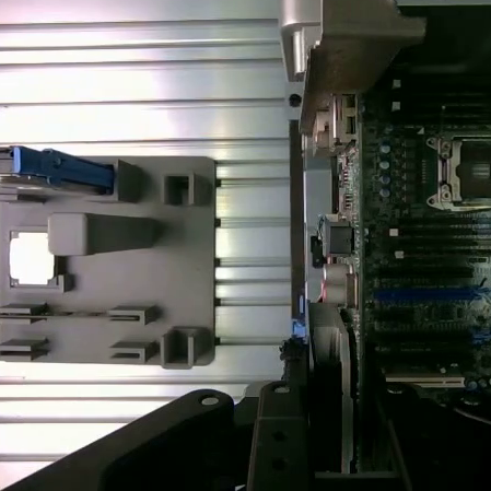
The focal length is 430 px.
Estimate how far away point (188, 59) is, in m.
0.426
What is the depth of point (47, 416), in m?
0.439
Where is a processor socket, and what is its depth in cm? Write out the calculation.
Pixel: (483, 176)
Edge pixels: (480, 131), (481, 210)
Span in pixels = √((481 - 480)² + (210 - 131)²) = 79 px
Real span ≈ 7.4 cm
Depth = focal length × real span / span in pixels = 430 × 7.4 / 79 = 40.3 cm
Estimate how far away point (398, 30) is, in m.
0.104
